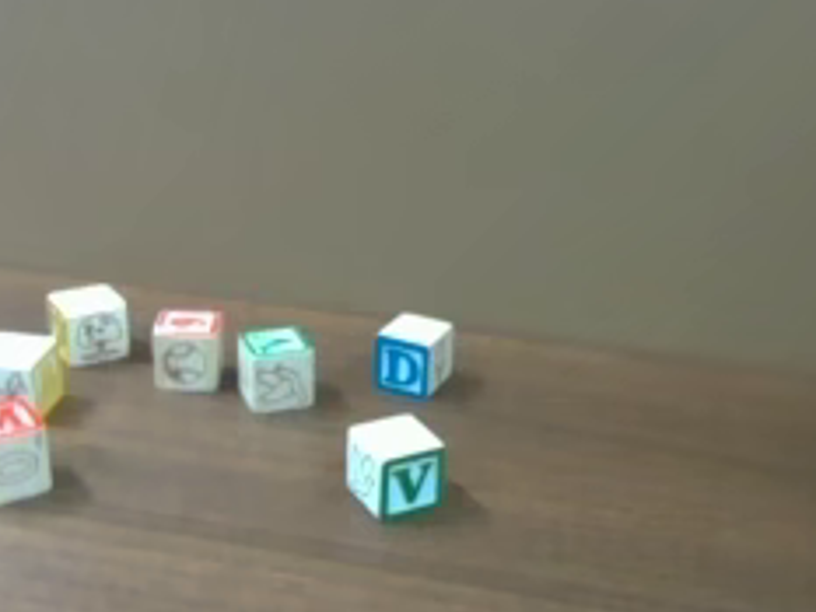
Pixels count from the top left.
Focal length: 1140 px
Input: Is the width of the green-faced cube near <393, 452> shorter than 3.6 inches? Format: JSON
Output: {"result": true}
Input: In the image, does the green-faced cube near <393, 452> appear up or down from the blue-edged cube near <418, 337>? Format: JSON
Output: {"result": "down"}
